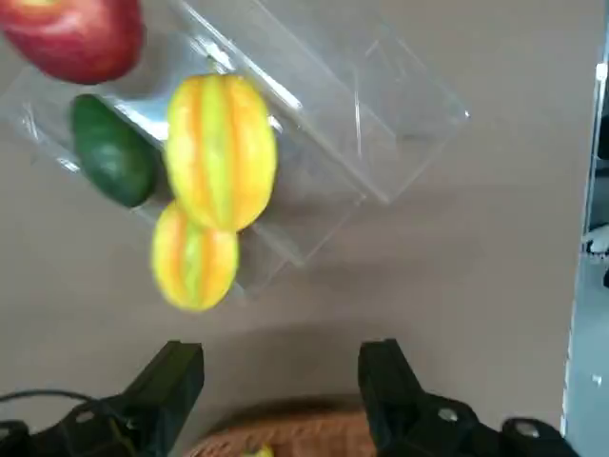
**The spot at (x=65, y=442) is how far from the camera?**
The depth at the spot at (x=65, y=442) is 3.2 inches.

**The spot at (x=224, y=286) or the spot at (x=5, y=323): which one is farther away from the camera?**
Ranking the spot at (x=224, y=286) and the spot at (x=5, y=323) by depth, the farther comes out as the spot at (x=5, y=323).

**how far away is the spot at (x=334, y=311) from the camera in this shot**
By my estimate, the spot at (x=334, y=311) is 16.3 inches from the camera.

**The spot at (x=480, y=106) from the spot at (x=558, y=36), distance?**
The Euclidean distance from the spot at (x=480, y=106) to the spot at (x=558, y=36) measures 3.9 inches.

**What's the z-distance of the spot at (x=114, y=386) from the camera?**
The spot at (x=114, y=386) appears at a camera distance of 16.4 inches.

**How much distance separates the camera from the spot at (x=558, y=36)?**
The distance between the camera and the spot at (x=558, y=36) comes out to 14.4 inches.

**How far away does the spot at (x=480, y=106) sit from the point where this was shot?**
From where the picture was taken, the spot at (x=480, y=106) is about 14.8 inches away.

